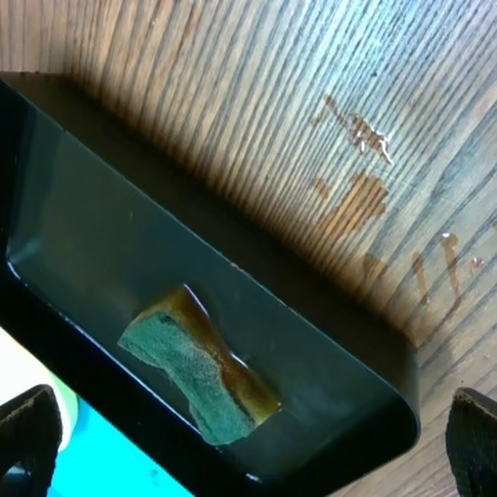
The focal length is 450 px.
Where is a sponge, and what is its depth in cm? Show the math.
Position in the image: (170, 338)
Edge pixels: (148, 309), (251, 431)
Apparent size = √((251 - 148)² + (431 - 309)²) = 160 px
Real size ≈ 9.1 cm
Distance from the camera = focal length · real size / apparent size = 450 · 9.1 / 160 = 25.6 cm
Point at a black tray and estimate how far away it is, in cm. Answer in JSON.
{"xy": [94, 227], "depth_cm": 27.4}
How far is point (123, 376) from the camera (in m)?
0.32
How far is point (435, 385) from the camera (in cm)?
22.0
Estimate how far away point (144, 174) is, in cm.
21.1
